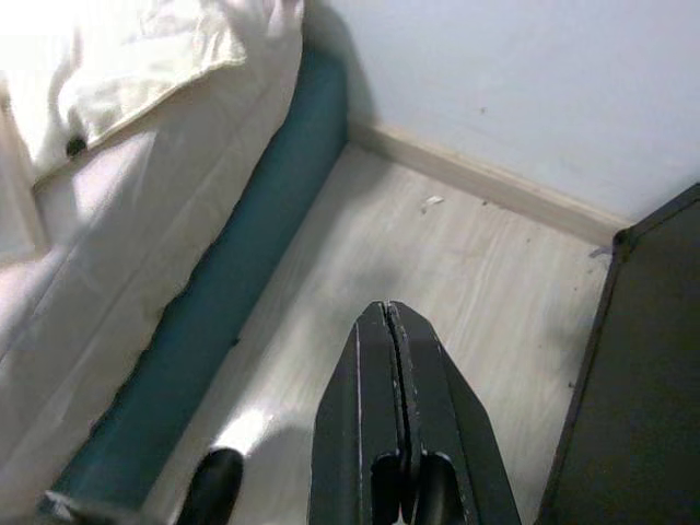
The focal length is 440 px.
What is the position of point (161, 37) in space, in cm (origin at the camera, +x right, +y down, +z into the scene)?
(-15.7, -18.2, 36.2)

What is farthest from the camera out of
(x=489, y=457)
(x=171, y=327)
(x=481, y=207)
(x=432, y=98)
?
(x=481, y=207)

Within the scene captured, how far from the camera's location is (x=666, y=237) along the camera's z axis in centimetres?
54.3

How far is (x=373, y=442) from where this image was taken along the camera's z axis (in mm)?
66

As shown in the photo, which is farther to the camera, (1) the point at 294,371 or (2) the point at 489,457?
(1) the point at 294,371

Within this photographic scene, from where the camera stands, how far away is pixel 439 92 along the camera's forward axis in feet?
2.046

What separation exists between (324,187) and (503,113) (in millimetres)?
338

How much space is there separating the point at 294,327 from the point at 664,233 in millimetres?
529

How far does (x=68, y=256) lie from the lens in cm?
35.7

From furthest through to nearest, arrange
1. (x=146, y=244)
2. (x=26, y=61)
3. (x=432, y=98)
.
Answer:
(x=432, y=98)
(x=146, y=244)
(x=26, y=61)

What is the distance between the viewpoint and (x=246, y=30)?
430 mm

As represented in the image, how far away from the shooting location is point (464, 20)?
501 millimetres

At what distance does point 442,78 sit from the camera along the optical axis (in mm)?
596

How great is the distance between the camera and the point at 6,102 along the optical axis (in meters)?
0.350

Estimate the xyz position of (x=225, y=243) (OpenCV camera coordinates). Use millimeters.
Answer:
(-155, -21, 543)

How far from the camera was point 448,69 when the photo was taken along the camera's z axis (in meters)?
0.577

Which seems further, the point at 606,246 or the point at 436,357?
the point at 606,246

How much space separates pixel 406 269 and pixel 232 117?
404mm

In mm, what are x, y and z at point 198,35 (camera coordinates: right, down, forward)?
(-131, -191, 376)

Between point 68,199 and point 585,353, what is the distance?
650 mm

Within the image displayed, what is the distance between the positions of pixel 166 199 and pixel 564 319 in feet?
2.006

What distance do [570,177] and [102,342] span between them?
63.2 cm

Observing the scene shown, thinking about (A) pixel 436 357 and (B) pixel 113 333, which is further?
(B) pixel 113 333
